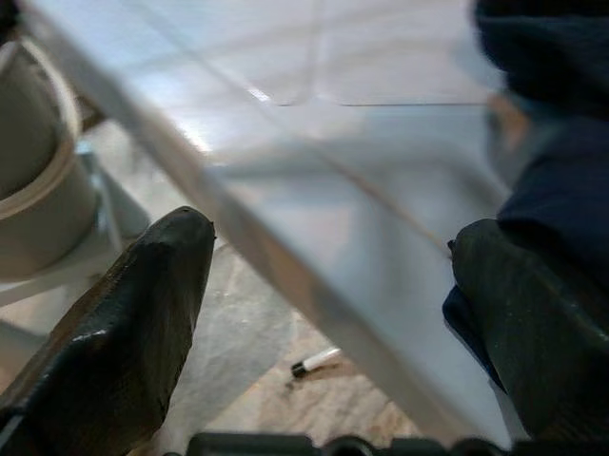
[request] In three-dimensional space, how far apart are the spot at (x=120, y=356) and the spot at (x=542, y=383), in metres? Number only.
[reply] 0.071
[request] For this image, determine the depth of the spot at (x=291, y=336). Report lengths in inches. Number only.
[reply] 32.8
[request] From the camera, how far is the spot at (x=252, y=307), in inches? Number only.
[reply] 34.1
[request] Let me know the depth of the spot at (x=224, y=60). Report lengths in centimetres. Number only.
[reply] 17.3
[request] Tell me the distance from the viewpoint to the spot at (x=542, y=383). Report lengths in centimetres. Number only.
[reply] 6.8
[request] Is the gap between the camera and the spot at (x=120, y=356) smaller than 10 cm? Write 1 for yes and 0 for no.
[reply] 1
